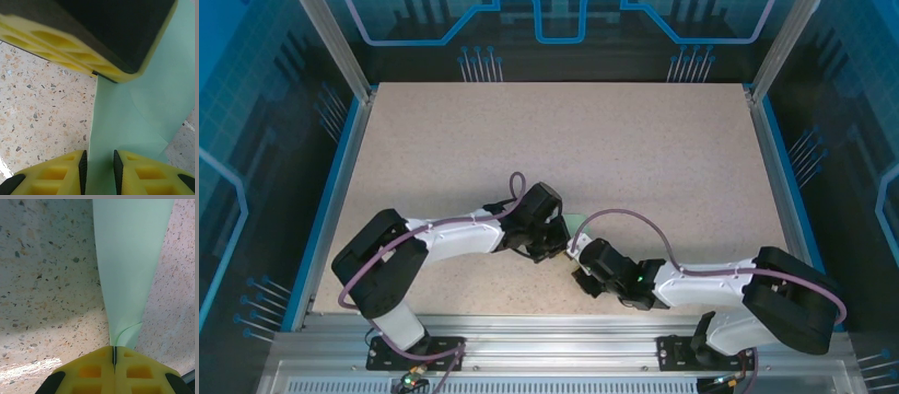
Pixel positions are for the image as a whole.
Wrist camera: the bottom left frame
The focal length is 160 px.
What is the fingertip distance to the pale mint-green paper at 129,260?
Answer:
67 mm.
